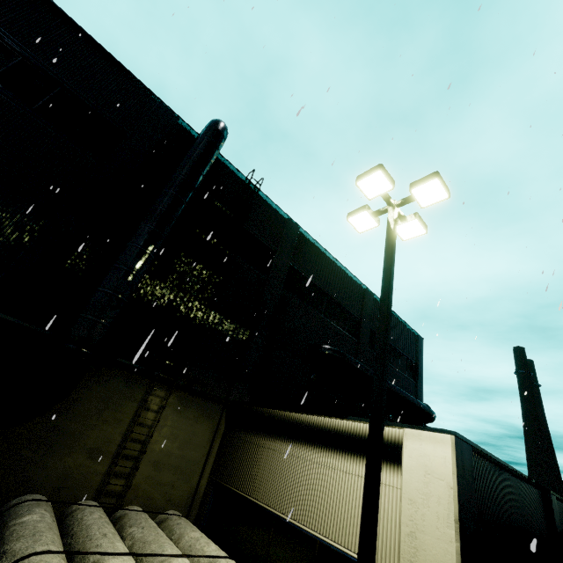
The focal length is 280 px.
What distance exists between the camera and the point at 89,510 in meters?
6.06

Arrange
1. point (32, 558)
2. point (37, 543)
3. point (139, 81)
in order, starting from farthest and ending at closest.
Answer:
point (139, 81)
point (37, 543)
point (32, 558)

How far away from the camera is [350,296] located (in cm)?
1872

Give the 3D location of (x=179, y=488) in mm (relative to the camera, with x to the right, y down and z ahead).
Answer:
(-3413, 6899, 9375)

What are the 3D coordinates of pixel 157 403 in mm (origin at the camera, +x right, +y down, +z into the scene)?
(-4204, 4115, 9508)

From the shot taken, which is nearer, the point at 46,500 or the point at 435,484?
the point at 435,484

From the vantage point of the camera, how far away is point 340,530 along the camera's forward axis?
6.05 meters

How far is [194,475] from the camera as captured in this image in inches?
386

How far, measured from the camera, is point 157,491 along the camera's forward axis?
29.3 ft

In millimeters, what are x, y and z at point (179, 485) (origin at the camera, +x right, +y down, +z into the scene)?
(-3422, 6799, 9398)

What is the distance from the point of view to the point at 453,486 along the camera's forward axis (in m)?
4.95

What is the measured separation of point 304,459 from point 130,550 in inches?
163

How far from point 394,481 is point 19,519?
7.02 metres

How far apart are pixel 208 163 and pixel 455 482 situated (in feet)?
40.1

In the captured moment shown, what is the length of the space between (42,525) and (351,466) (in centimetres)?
600

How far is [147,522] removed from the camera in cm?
635

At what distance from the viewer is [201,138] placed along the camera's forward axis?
38.1 ft

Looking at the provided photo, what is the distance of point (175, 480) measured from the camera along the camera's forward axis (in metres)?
9.35

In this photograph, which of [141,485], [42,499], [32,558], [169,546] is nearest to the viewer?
[32,558]

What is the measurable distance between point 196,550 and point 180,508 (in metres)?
4.06

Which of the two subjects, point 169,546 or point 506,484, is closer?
point 169,546

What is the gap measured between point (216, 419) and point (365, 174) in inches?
389

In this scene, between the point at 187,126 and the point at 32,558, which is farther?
the point at 187,126
